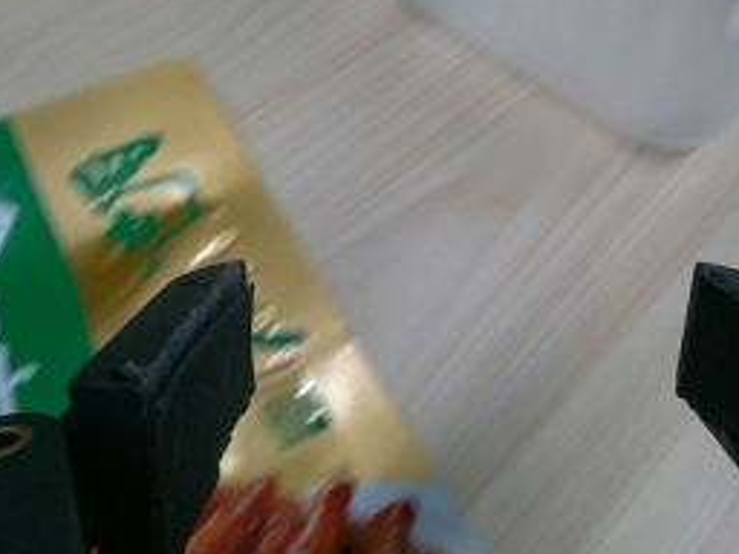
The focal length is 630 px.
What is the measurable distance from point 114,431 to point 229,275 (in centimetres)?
3.1

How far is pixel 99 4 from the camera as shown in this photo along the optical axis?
0.792ft

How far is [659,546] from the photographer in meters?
0.15

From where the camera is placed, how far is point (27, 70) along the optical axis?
0.747ft

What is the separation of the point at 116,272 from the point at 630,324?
0.14 m

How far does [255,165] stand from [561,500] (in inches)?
5.24

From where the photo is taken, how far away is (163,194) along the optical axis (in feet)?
0.62

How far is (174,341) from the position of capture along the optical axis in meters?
0.08

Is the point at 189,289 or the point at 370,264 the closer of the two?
the point at 189,289

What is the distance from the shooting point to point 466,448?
0.524 ft

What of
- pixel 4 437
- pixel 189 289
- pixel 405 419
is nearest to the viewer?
pixel 4 437

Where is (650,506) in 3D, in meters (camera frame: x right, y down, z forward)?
(0.069, 0.057, 0.150)

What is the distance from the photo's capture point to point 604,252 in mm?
182

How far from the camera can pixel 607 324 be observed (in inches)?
6.78

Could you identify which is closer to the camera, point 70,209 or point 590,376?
point 590,376

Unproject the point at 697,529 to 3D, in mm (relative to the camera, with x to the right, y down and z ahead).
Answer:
(80, 61, 147)

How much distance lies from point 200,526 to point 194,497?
7.6cm

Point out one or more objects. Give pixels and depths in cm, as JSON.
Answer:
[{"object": "packet", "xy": [18, 307], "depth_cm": 17.2}]
